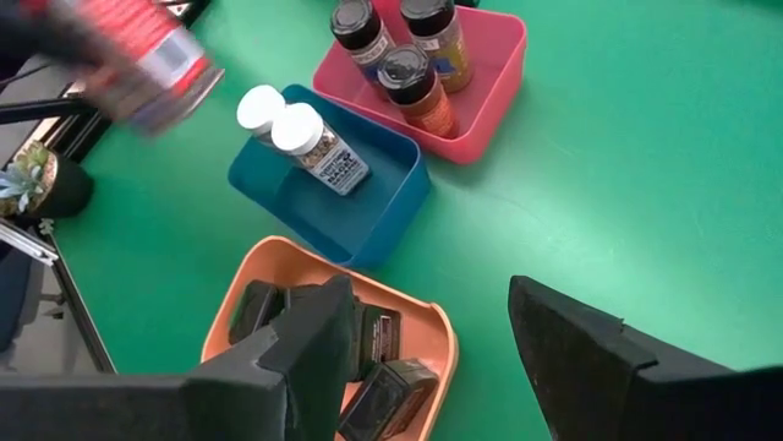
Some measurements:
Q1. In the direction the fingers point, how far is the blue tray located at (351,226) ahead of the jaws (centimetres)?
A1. About 29.1 cm

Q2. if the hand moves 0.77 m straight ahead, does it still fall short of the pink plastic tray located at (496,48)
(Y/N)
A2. N

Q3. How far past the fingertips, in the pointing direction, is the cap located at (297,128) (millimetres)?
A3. About 250 mm

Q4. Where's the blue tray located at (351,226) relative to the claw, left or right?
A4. Left

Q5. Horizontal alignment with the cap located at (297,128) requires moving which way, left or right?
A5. Left

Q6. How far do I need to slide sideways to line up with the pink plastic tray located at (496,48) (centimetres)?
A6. Right by 8.5 cm

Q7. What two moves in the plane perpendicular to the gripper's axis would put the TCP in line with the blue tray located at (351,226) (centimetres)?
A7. Left by 5.7 cm, down by 9.3 cm

